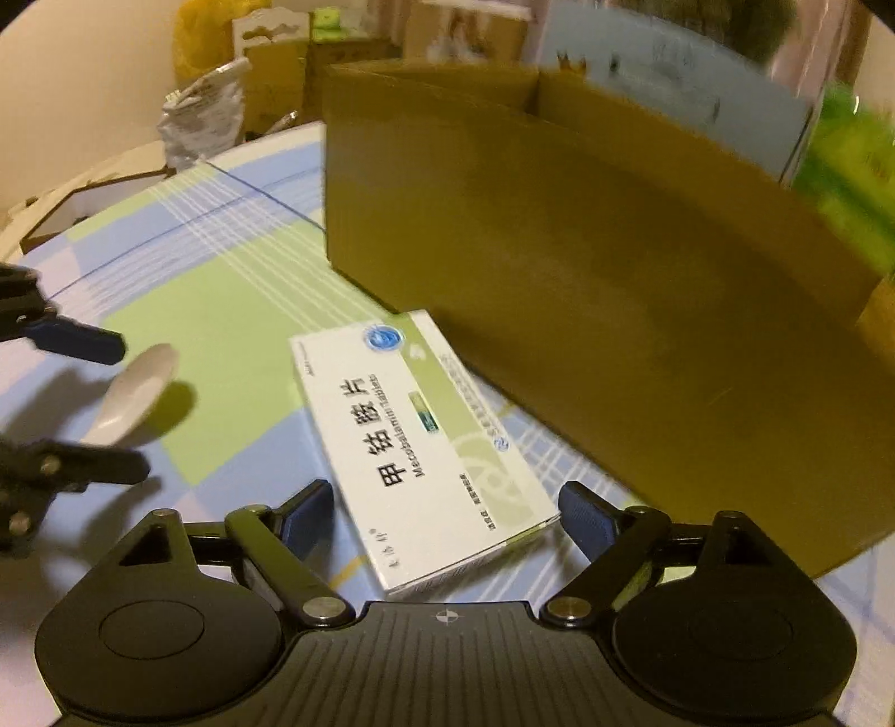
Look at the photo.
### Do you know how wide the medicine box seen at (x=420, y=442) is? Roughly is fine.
~7 cm

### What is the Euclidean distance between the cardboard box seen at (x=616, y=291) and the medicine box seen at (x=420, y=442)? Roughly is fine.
~9 cm

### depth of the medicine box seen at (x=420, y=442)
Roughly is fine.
~15 cm

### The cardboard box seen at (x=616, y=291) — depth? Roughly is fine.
~13 cm

